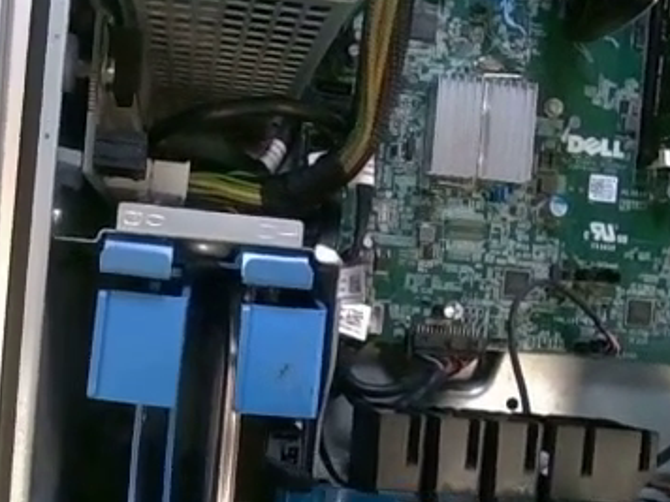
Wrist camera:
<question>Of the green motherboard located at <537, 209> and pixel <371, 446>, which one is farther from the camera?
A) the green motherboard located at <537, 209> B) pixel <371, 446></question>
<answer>A</answer>
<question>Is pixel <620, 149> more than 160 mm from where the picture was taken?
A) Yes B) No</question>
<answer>A</answer>
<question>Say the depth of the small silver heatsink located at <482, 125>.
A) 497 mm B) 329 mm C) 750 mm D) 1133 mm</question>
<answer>B</answer>
